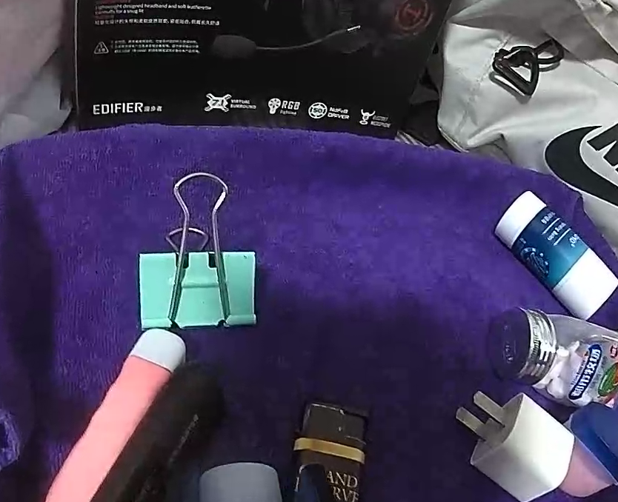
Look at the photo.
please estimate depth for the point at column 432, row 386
approx. 16.9 cm

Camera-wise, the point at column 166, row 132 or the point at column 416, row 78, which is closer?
the point at column 166, row 132

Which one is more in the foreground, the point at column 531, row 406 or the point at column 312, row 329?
the point at column 531, row 406

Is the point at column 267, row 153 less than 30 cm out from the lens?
yes

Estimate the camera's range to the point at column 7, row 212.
approx. 14.1 cm

